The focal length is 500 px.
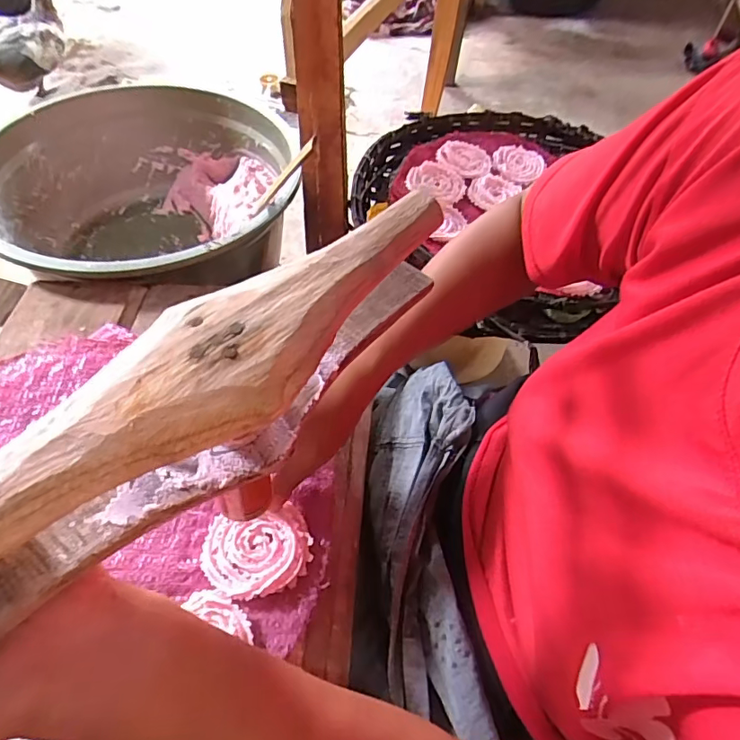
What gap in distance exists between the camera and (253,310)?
0.21 metres

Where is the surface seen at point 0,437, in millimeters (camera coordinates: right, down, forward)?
(-320, 59, 436)

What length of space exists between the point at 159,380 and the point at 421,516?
0.30 m

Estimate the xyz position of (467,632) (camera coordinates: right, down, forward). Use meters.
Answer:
(0.074, 0.200, 0.382)

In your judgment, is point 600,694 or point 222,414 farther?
point 600,694

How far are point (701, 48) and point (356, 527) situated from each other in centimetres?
200.6

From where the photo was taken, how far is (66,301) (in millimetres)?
552

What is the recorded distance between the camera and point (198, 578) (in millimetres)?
370

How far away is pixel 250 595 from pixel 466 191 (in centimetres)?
55.6

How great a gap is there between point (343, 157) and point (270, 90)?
3.590ft

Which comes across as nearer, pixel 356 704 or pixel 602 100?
pixel 356 704

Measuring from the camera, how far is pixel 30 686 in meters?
0.18

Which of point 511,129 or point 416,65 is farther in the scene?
point 416,65

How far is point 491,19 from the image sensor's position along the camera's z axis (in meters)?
1.84

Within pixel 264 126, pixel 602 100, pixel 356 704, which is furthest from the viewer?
pixel 602 100

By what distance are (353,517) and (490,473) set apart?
0.13 m

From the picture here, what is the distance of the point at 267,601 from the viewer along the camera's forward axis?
0.36 meters

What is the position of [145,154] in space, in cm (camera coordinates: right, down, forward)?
(-37.6, -36.2, 84.4)

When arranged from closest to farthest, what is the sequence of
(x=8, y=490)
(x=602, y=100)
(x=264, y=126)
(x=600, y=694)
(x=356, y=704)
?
(x=8, y=490) < (x=600, y=694) < (x=356, y=704) < (x=264, y=126) < (x=602, y=100)

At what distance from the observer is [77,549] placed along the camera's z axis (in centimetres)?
19.5

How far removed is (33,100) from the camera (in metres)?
1.48

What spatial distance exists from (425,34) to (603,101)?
666mm

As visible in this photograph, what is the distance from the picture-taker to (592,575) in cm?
27.9
